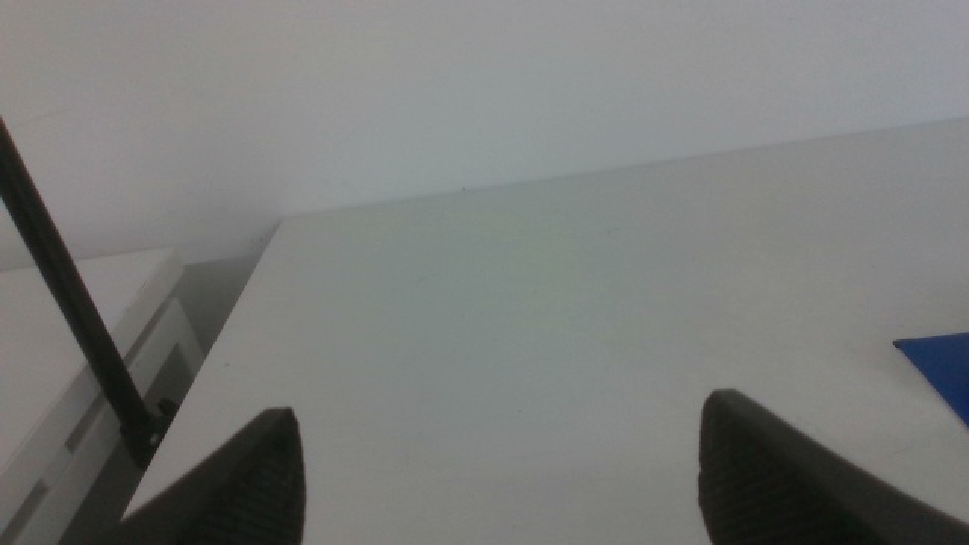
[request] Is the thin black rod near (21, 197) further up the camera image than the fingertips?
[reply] yes
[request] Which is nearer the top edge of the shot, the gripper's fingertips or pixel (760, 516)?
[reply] the gripper's fingertips
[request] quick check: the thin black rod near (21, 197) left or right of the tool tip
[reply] left
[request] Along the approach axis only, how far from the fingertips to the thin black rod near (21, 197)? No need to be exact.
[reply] 30 cm
